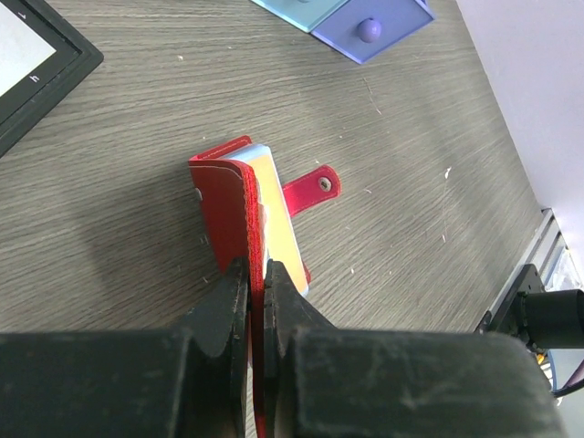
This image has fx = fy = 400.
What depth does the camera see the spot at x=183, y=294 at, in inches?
Approximately 7.9 inches.
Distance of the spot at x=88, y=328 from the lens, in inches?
Approximately 6.5 inches.
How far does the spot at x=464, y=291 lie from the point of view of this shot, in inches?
Approximately 16.2 inches.
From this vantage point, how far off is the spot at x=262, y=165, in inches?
Approximately 8.4 inches.
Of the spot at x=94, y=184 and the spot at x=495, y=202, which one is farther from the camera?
The spot at x=495, y=202.
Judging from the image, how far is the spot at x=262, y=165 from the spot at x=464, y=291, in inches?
Approximately 11.6 inches.
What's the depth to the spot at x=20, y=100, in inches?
Approximately 5.9 inches.
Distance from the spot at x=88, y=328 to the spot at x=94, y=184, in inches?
Approximately 2.6 inches.
